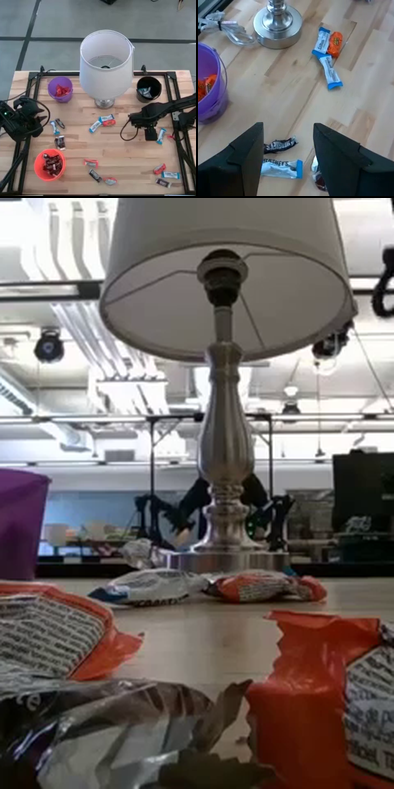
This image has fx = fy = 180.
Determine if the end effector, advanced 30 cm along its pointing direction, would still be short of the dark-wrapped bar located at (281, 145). No
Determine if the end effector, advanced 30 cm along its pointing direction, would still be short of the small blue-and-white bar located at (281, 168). No
